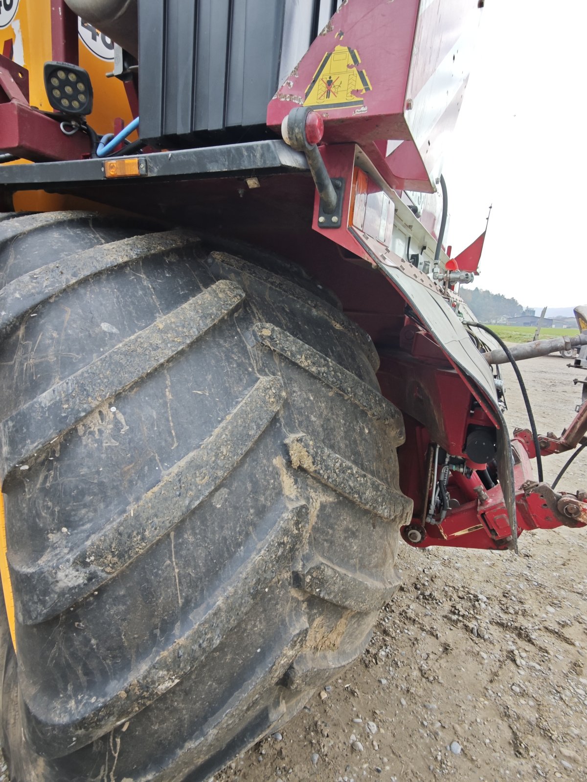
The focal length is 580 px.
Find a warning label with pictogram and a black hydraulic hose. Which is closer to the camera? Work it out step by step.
Warning label with pictogram: pixel (338, 81), depth ≈ 121.0 cm
Black hydraulic hose: pixel (524, 396), depth ≈ 220.2 cm
Comparison: 121.0 < 220.2
Closer: warning label with pictogram
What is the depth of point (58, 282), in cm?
125.3
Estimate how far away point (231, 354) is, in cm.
129.5
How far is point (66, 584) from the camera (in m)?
1.12
